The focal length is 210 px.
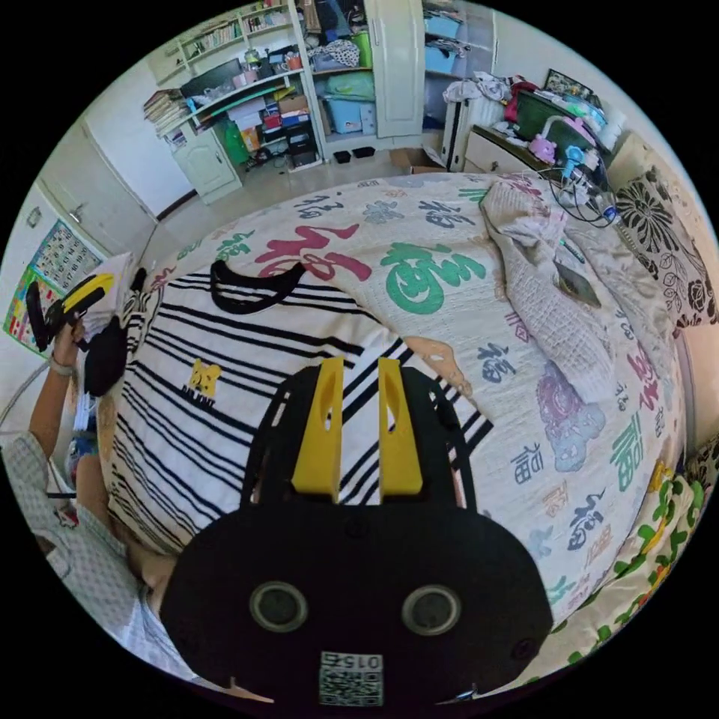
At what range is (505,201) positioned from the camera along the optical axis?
305 millimetres

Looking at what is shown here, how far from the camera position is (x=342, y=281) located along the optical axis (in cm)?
28.8

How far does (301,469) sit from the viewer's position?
0.063m

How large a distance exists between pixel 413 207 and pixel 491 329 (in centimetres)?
27.9

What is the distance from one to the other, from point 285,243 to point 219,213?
1.444 metres

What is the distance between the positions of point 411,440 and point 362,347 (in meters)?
0.194

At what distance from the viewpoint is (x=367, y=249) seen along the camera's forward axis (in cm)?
30.4

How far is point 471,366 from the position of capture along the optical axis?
243 millimetres

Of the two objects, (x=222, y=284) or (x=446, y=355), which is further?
(x=222, y=284)

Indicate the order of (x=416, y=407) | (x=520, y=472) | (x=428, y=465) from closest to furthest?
(x=428, y=465)
(x=416, y=407)
(x=520, y=472)

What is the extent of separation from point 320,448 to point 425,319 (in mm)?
237

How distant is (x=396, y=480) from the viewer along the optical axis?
6.0cm

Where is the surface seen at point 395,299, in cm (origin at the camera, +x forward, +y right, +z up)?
(27.5, 4.8, 8.9)

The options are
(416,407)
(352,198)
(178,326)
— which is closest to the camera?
(416,407)

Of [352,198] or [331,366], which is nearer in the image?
[331,366]

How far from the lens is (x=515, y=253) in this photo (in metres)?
0.236

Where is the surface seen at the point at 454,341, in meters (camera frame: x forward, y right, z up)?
(0.254, 0.121, 0.031)

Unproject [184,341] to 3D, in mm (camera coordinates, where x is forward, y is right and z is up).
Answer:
(288, -305, 40)

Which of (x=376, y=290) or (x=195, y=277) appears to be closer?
(x=376, y=290)

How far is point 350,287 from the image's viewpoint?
0.285 metres

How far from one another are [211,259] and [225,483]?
42.4cm

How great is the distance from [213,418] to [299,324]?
7.10 inches

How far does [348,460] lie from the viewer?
0.726 feet
